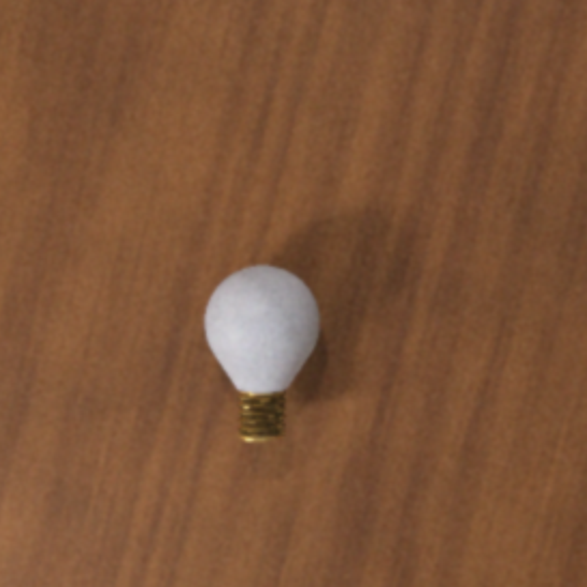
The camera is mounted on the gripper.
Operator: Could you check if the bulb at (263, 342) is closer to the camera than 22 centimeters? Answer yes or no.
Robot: No.
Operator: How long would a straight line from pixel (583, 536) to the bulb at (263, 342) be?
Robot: Roughly 11.2 centimeters.
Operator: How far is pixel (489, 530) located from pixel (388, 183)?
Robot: ~10.6 centimeters
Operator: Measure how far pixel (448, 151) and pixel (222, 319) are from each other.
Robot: Estimated: 8.0 centimeters.
